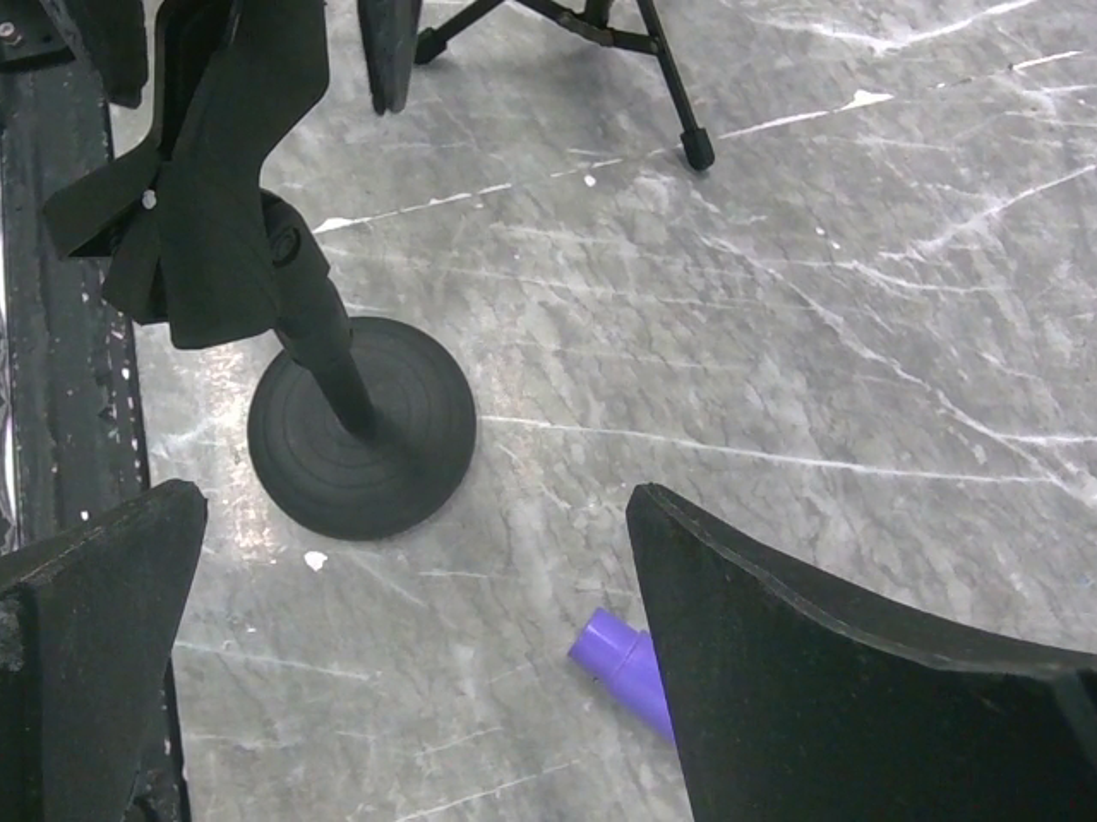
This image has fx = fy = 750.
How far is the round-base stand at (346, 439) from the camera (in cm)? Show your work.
Physical size ≈ 10.9 cm
Opposite edges: (260, 481), (466, 383)
Apparent size = √((466 - 260)² + (481 - 383)²) = 228 px
Distance = focal length · physical size / apparent size = 750 · 10.9 / 228 = 35.9 cm
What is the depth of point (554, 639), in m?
0.330
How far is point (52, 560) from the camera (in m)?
0.100
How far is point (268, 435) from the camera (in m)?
0.358
